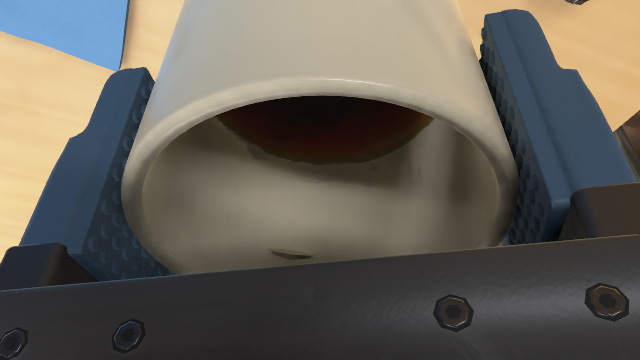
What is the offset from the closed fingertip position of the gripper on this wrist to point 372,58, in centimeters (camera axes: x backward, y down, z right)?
(5.2, 0.2, 0.8)

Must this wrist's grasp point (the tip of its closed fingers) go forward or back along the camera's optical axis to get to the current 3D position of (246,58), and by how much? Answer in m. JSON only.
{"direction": "back", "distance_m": 0.051}

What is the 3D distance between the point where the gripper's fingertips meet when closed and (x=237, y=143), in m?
0.035

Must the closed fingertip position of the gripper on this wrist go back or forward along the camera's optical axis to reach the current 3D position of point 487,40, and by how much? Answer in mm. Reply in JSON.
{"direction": "back", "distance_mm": 20}

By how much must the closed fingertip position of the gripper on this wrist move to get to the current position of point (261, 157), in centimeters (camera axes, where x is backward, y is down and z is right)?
(-2.6, 1.4, -1.9)

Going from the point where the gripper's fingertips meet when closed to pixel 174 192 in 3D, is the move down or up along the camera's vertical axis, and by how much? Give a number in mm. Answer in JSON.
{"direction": "down", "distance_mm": 24}

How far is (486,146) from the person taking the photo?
0.084m

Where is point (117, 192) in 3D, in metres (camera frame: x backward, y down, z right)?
(-0.101, 0.003, -0.041)

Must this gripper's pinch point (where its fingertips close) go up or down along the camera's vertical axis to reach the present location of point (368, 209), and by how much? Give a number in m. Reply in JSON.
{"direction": "down", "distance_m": 0.029}

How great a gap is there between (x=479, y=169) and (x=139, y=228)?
0.245 feet

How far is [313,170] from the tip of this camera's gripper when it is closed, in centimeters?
3.5

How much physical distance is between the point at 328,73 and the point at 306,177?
8.5cm

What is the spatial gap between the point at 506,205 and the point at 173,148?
0.076 metres

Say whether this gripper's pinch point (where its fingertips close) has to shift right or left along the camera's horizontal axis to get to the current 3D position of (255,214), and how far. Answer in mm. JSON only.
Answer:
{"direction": "left", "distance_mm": 19}

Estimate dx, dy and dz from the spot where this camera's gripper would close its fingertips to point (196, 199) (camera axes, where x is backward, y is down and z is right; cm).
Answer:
(0.1, 2.6, -3.2)

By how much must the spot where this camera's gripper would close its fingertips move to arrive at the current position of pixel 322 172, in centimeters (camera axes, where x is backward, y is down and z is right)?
(-3.0, 1.8, 0.0)

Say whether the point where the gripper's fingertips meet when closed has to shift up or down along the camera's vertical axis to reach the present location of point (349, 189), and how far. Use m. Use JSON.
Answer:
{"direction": "down", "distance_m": 0.024}

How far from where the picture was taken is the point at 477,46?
24.0 cm

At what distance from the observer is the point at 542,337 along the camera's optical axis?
0.190 ft

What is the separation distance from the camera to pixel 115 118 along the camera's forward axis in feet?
0.361
